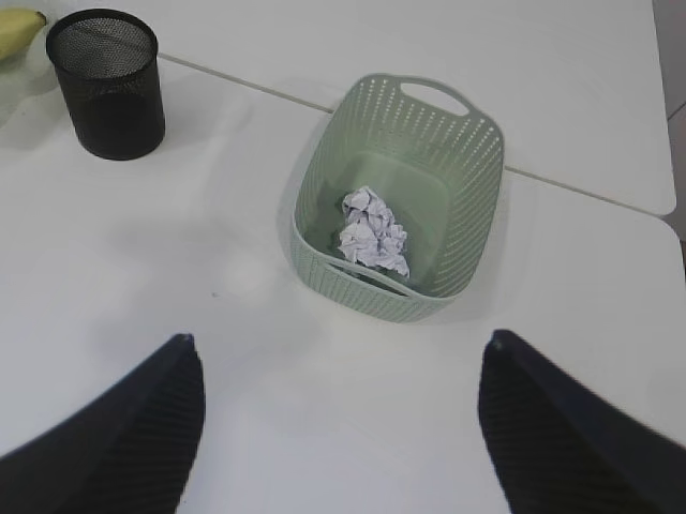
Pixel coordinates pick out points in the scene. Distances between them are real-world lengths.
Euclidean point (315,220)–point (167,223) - 133 millimetres
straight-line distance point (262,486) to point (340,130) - 305 millimetres
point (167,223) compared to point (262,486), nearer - Point (262,486)
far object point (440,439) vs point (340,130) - Point (340,130)
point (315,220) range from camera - 496 millimetres
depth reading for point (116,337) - 414 millimetres
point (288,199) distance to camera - 508 millimetres
